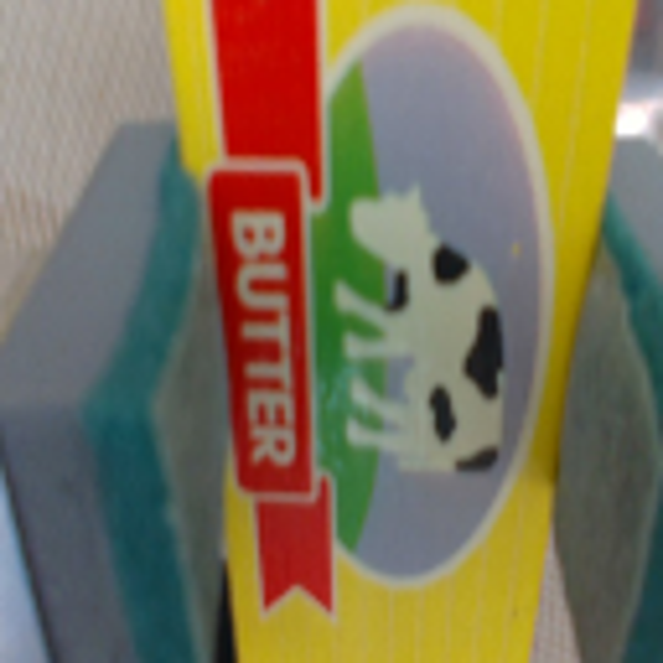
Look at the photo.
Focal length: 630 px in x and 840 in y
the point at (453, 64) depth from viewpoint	2.4 in
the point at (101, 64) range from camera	4.4 in
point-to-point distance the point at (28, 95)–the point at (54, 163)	0.4 in
